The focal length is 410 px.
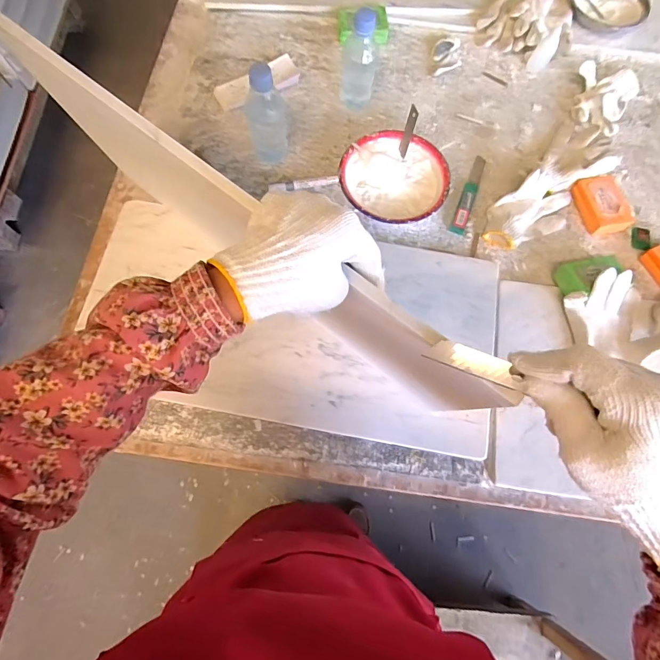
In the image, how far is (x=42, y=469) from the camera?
0.234 metres

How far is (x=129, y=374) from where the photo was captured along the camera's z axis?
24.3 cm

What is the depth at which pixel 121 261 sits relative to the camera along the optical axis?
627 millimetres

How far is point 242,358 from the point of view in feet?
2.005

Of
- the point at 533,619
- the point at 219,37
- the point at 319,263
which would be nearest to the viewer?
the point at 319,263

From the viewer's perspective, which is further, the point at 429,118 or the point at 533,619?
the point at 533,619

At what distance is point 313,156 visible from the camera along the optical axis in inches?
28.52

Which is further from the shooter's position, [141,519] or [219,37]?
[141,519]

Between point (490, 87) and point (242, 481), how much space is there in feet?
4.048

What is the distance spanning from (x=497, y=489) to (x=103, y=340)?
0.535m

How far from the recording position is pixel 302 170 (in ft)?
2.328

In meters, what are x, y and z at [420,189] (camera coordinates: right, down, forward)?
(0.149, -0.232, 0.680)

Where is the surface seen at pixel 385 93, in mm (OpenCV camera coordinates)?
(103, -443, 773)

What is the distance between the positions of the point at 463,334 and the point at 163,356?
0.488 m

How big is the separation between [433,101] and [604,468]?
74.4 centimetres

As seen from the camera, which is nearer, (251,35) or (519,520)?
(251,35)

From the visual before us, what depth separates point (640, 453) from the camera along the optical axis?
223mm

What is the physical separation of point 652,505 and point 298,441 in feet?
1.365

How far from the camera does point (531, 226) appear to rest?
2.245ft

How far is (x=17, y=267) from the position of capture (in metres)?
1.564

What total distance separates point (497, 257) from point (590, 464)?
0.495 meters

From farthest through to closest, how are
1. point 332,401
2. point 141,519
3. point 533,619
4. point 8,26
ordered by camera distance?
point 141,519 > point 533,619 > point 332,401 > point 8,26

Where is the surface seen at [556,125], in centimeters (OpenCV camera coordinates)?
(42.0, -37.9, 76.5)
